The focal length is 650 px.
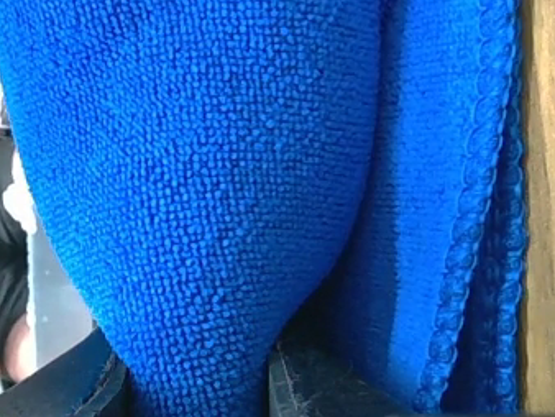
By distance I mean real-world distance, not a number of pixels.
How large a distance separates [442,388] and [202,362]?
3.7cm

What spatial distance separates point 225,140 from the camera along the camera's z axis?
0.10m

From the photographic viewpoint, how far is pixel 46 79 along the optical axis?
0.10 meters

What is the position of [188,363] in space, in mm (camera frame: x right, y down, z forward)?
(-14, 24, 98)

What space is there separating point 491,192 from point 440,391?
3.1cm

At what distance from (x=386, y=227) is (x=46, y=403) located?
0.06 m

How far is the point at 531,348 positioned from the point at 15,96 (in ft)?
0.28

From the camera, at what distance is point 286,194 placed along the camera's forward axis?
10.1cm

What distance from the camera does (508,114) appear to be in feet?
0.31

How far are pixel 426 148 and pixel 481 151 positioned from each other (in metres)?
0.01

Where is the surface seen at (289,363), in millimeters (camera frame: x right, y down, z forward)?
(2, 23, 96)

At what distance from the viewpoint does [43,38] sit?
3.81 inches

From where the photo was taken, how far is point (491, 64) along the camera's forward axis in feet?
0.30

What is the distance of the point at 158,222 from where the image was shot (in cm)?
9.8

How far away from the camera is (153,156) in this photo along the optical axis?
9.7 centimetres

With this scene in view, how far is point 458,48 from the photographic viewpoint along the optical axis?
97 millimetres

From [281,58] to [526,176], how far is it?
39 mm

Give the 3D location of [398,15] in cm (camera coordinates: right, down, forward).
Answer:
(2.0, -3.2, 10.9)
